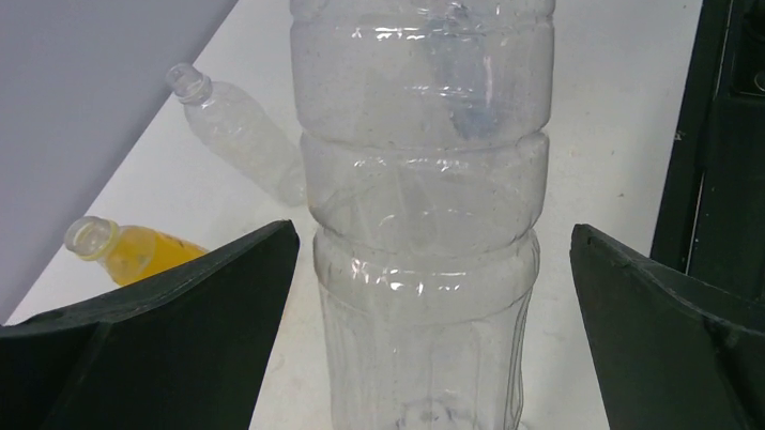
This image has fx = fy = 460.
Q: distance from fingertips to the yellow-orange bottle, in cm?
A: roughly 30.5 cm
